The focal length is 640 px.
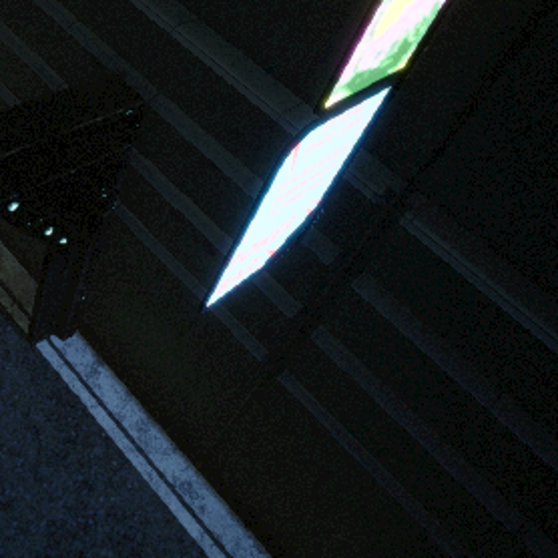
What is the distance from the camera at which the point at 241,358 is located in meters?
8.03

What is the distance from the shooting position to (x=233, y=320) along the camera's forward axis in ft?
26.0

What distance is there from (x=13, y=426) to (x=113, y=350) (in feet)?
6.16

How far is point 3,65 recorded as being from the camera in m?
8.28

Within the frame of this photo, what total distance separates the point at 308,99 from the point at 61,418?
6.28 meters

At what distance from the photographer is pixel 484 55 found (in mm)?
4832

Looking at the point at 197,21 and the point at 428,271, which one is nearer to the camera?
the point at 428,271

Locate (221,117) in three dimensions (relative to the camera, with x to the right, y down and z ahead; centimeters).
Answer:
(-59, -166, 636)

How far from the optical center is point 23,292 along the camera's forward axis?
1047 centimetres

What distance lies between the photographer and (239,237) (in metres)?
4.58

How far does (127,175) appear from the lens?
773 cm

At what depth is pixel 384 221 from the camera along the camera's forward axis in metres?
6.37

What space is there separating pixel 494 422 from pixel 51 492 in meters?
5.92

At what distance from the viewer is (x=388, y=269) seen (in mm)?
6077

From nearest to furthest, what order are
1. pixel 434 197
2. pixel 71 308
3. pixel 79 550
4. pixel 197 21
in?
pixel 434 197 < pixel 197 21 < pixel 79 550 < pixel 71 308

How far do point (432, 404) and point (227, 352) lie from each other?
2.62 m

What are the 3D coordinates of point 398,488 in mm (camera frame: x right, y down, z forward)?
(1209, 2152, 7531)

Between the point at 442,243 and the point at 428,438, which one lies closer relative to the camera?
the point at 442,243

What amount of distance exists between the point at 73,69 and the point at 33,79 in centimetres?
97

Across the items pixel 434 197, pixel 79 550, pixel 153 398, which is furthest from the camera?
pixel 153 398

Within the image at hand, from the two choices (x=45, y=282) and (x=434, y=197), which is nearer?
(x=434, y=197)

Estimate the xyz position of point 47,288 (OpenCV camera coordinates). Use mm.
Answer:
(-3288, 112, 8872)

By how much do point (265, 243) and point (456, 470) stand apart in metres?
3.11
